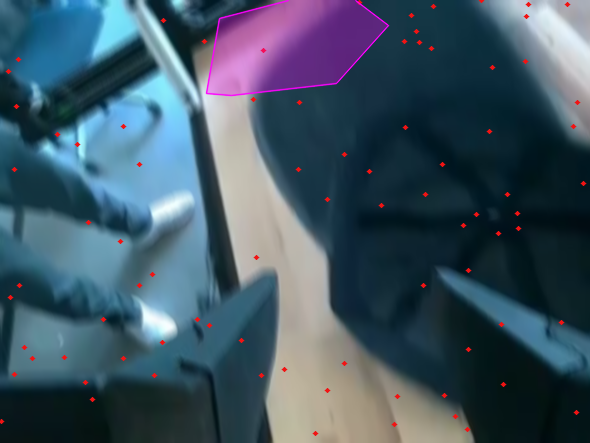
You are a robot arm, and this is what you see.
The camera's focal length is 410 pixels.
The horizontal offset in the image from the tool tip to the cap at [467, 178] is 10.6 centimetres right.
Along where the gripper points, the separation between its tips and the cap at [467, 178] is 22.1 centimetres.
